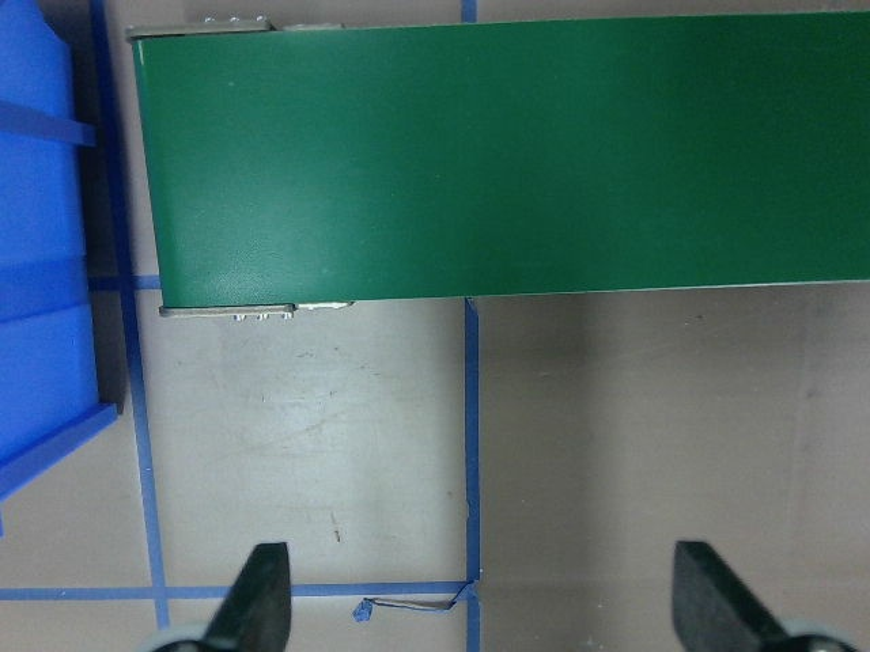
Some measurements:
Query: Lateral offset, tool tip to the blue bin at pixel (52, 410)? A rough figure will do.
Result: Left by 25cm.
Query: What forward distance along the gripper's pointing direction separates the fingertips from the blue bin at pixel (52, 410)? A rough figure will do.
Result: Roughly 23cm.
